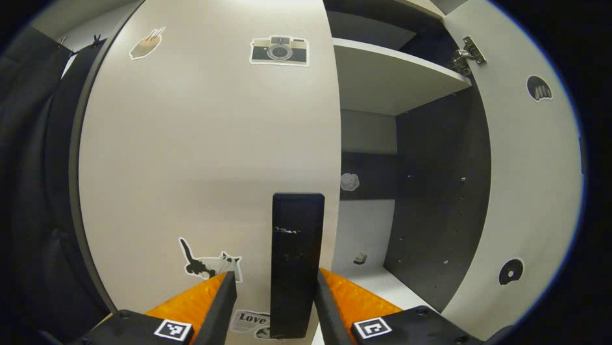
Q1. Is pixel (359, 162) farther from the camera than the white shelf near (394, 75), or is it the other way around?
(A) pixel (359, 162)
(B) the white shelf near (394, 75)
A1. (A) pixel (359, 162)

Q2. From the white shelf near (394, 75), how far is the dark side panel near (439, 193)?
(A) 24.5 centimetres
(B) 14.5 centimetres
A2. (A) 24.5 centimetres

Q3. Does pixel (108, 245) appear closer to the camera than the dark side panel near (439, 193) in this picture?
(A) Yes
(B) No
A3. (A) Yes

